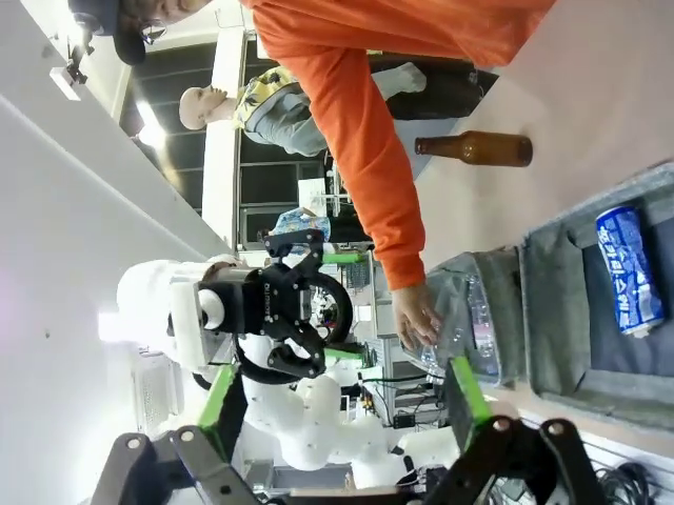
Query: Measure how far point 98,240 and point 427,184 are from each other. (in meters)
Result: ~2.23 m
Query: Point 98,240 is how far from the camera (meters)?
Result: ~2.24 m
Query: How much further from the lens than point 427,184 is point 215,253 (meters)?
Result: ~4.13 m
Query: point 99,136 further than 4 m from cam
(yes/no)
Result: no
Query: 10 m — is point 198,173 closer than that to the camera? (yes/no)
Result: yes
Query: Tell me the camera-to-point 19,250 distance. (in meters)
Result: ~1.42 m
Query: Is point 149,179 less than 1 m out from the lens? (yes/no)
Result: no
